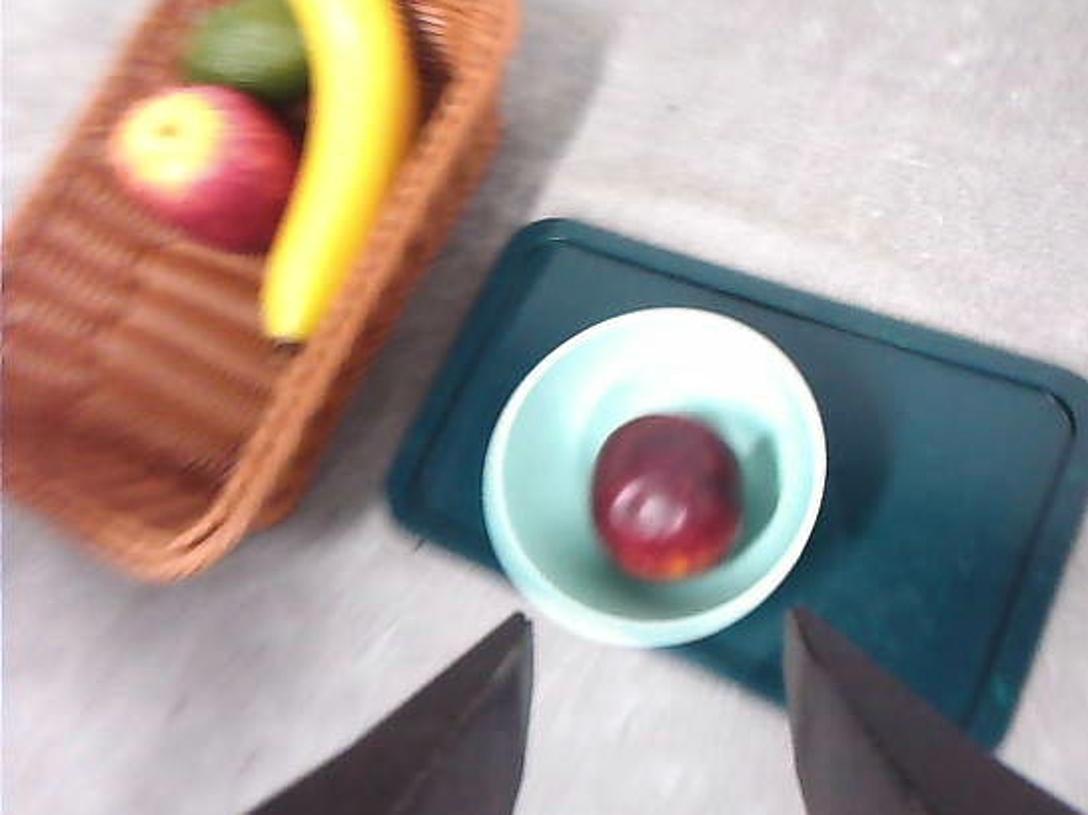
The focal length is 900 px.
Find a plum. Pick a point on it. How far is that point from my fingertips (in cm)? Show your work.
Where the fingertips would meet: pixel (661, 641), depth ~ 12.3 cm
Plum: pixel (669, 494), depth ~ 30.5 cm
Ahead = object depth - fingertip depth = 30.5 - 12.3 = 18.2 cm
Right of the fingertips ~ 0.4 cm
Down from the fingertips ~ -0.6 cm
Straight-line distance = sqrt(ahead**2 + right**2 + down**2) = sqrt(18.2**2 + 0.4**2 + (-0.6)**2) = 18.2 cm
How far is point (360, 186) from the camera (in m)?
0.385
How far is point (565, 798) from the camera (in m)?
0.342
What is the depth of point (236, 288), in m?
0.438
